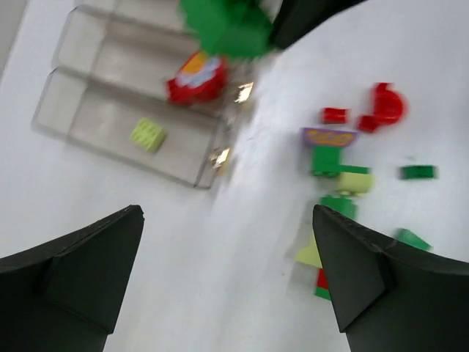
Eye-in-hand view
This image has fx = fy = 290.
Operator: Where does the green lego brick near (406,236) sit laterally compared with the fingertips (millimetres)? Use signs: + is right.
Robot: +199
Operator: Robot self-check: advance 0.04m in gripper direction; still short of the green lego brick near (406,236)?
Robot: yep
